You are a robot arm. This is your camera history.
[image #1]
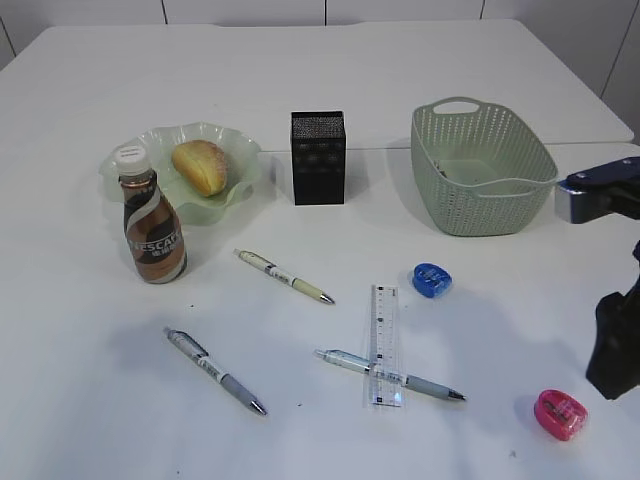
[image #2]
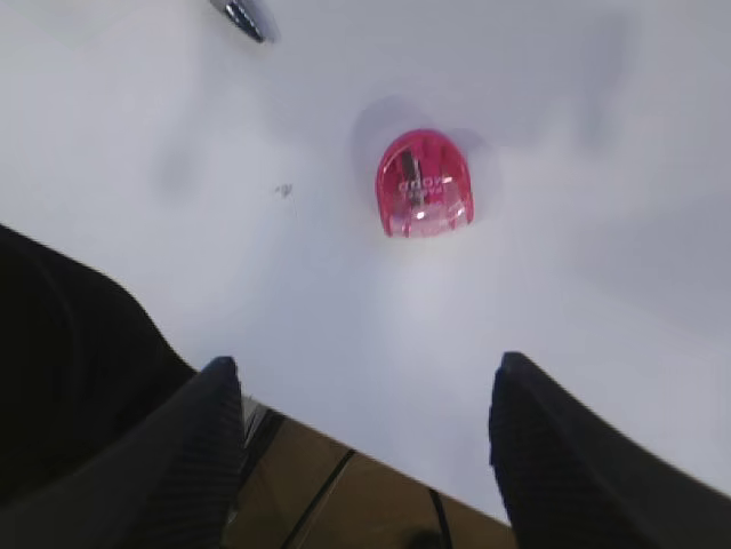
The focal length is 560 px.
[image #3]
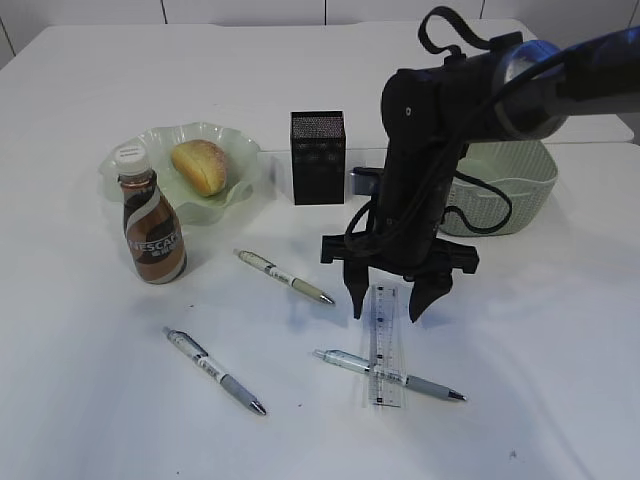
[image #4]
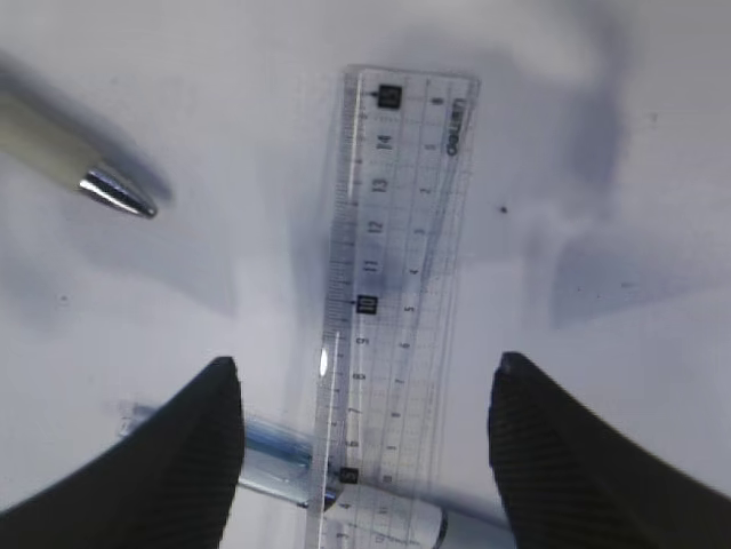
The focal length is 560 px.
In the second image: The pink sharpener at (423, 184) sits 11 cm from the gripper's fingertips.
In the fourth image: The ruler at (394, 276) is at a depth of 14 cm.
